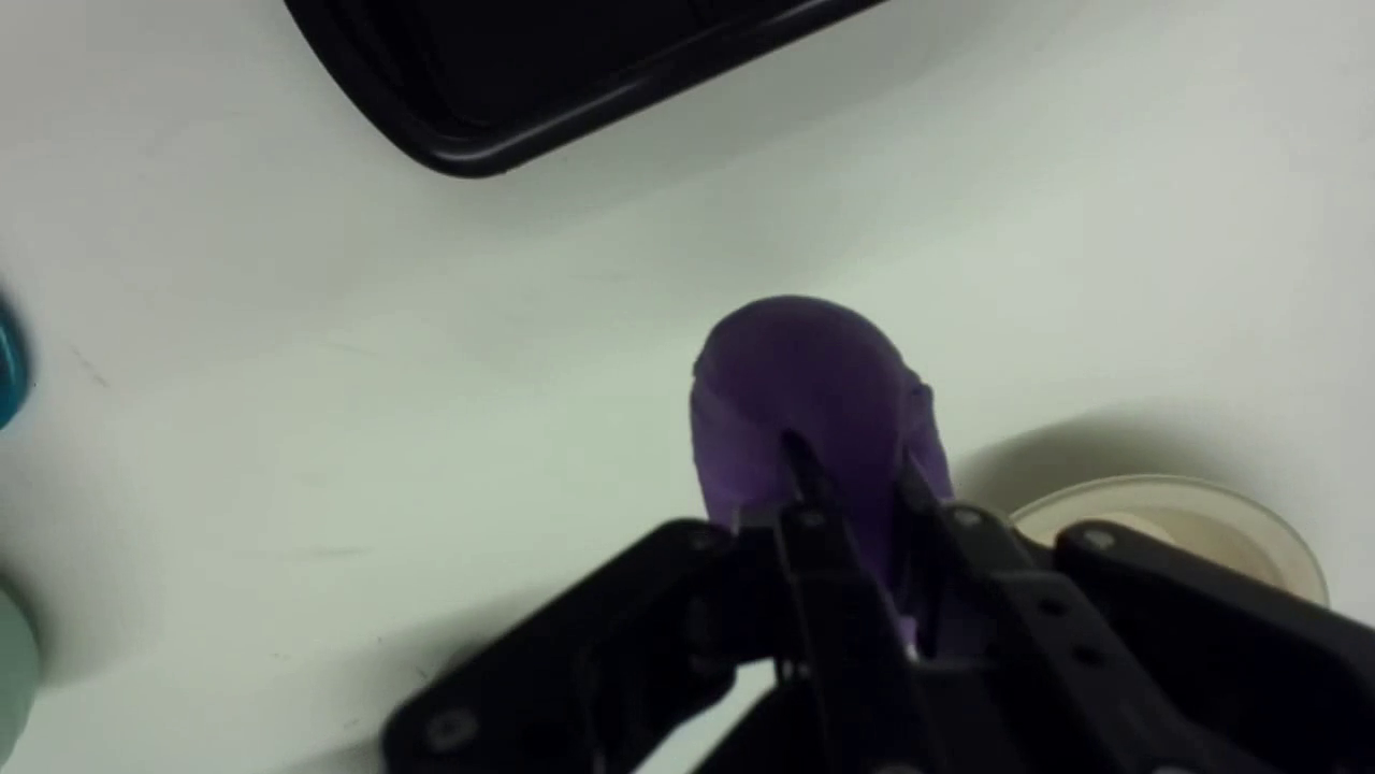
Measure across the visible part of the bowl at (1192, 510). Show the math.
Real span ≈ 10.1 cm
Edge pixels: (1046, 495), (1313, 553)
Apparent span = √((1313 - 1046)² + (553 - 495)²) = 273 px
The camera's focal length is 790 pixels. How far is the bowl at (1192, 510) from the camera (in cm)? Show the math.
Distance = focal length · real span / apparent span = 790 · 10.1 / 273 = 29.2 cm
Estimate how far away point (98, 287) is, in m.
0.345
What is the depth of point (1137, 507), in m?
0.308
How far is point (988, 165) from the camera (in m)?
0.299
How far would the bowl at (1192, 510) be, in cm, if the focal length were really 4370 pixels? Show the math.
Distance = focal length · real span / apparent span = 4370 · 10.1 / 273 = 161.7 cm
